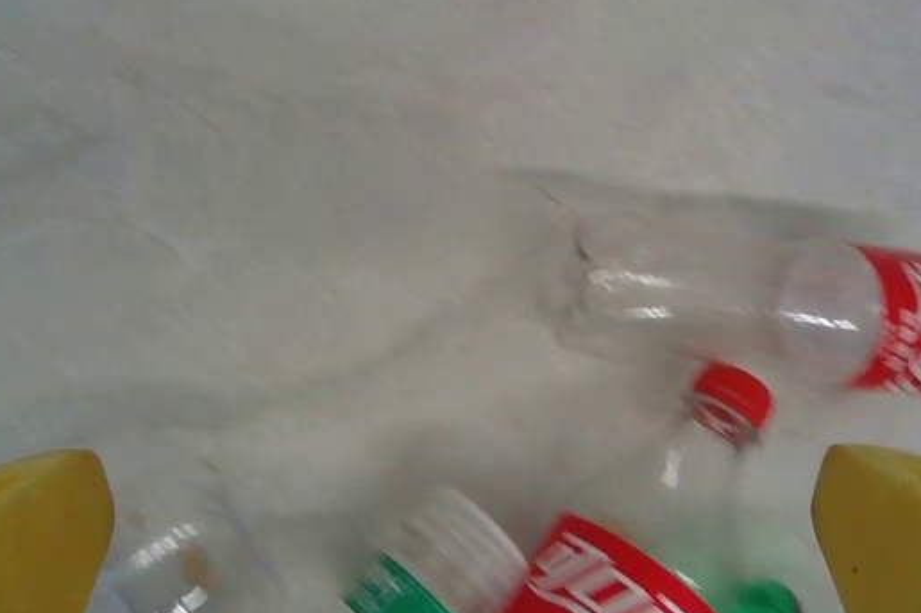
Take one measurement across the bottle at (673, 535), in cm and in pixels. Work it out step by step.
True size ~ 7.2 cm
Opposite edges: (583, 483), (737, 572)
Size in pixels = sqrt((737 - 583)**2 + (572 - 483)**2) = 178 px
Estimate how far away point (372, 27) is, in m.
0.329
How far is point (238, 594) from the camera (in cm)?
23.7
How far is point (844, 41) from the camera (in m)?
0.399
